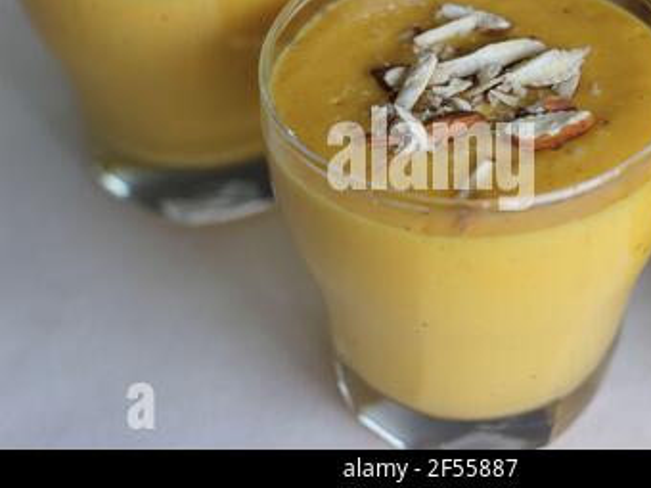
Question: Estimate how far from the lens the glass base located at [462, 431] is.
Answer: 39.4 cm.

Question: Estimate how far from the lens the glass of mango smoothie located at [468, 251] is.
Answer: 34.4 cm.

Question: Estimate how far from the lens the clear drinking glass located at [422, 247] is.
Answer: 34.4 cm.

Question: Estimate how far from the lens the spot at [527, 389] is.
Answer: 38.5 cm.

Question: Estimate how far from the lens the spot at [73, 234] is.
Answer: 43.4 cm.

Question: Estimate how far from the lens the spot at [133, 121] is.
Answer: 43.7 cm.

